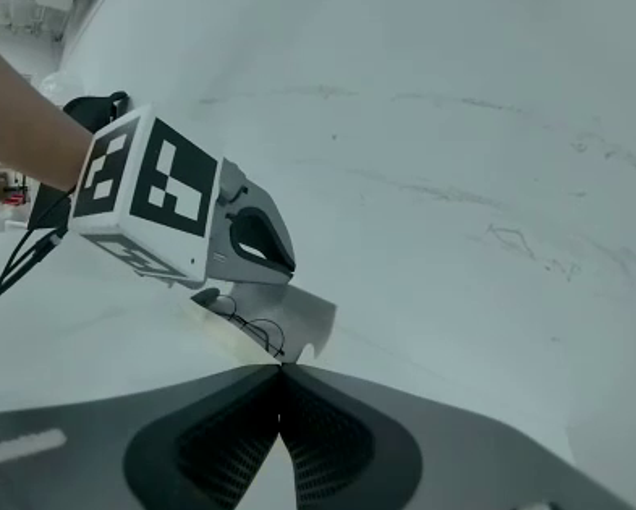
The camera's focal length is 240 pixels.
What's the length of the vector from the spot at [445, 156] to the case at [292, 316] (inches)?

Somewhere around 11.7 in.

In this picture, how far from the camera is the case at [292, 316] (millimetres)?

368 mm or so.

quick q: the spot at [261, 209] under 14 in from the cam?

yes

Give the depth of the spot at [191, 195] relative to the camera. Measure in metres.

Its depth is about 0.122 m.

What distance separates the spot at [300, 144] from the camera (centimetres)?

Somewhere near 32.8 cm.

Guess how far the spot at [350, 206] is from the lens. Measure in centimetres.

Roughly 30.9 cm.

